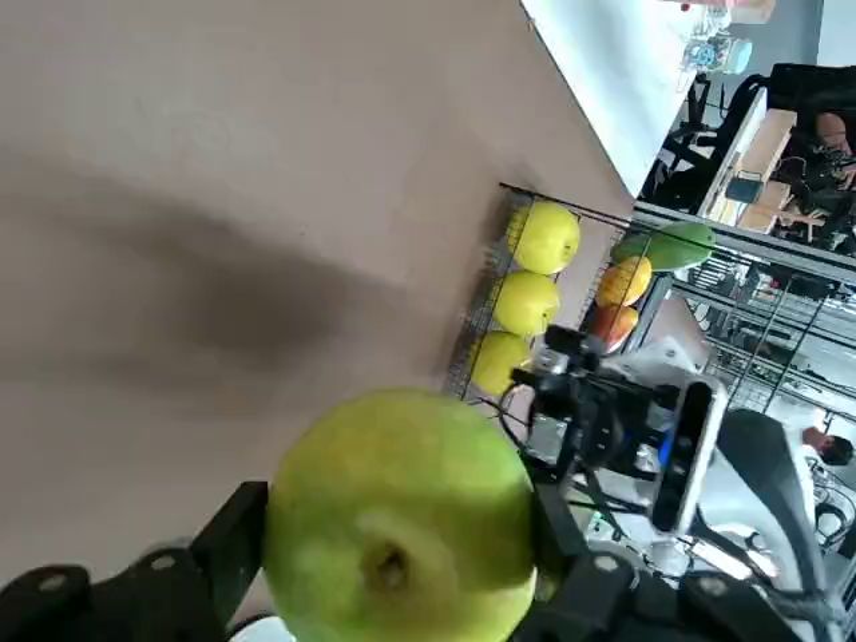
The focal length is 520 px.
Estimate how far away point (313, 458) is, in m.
0.14
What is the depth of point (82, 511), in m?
0.48
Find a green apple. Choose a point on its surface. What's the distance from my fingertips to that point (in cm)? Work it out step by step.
Where the fingertips would meet: pixel (402, 496), depth ≈ 15.6 cm
Green apple: pixel (396, 528), depth ≈ 12.5 cm
Forward = object depth − fingertip depth = 12.5 − 15.6 = -3.1 cm
Right of the fingertips ≈ 0.0 cm
Down from the fingertips ≈ -0.2 cm
Distance = √(forward² + right² + down²) = √((-3.1)² + 0.0² + (-0.2)²) = 3.1 cm
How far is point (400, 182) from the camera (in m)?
0.63
